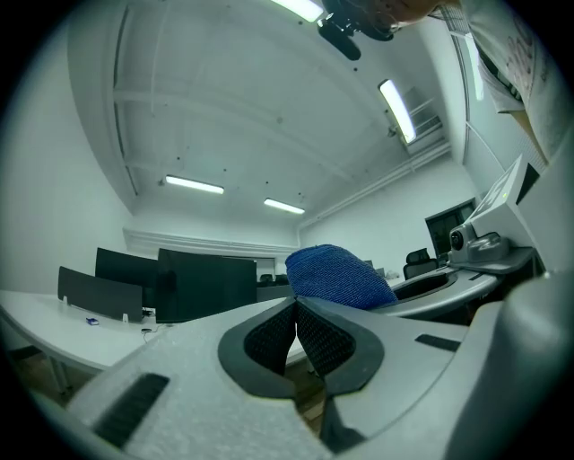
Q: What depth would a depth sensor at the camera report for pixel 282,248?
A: 433 centimetres
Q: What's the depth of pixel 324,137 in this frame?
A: 231 centimetres
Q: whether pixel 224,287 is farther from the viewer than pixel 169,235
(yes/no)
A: No
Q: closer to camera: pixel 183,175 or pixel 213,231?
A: Pixel 183,175
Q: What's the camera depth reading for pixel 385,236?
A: 270 centimetres
